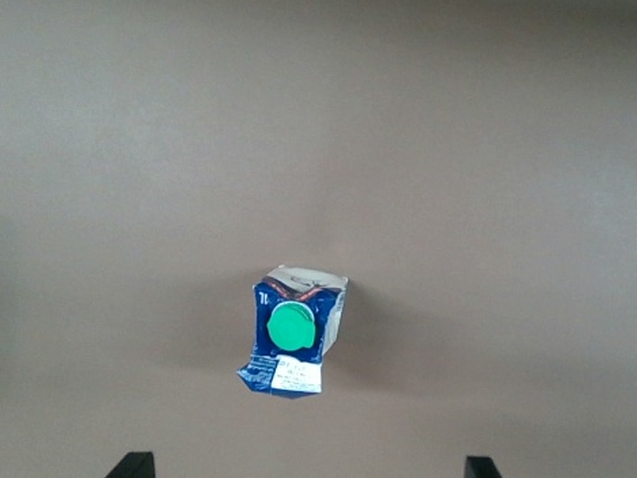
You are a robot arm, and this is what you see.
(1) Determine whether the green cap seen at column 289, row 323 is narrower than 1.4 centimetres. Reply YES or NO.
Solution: NO
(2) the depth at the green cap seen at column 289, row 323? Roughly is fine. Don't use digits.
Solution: thirty-six centimetres
